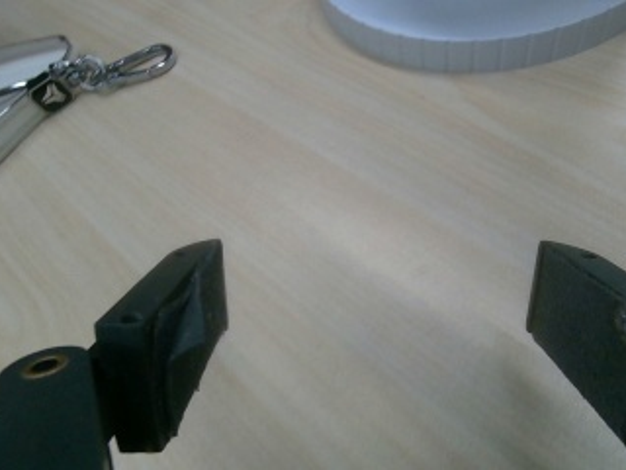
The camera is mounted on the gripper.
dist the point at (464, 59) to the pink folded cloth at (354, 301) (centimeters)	Not found
Distance (the key fob at (8, 67), the point at (139, 49)) (centimeters)	7.6
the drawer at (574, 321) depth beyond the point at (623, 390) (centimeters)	Drawer not found
viewer distance to the point at (574, 265) (centimeters)	7.8
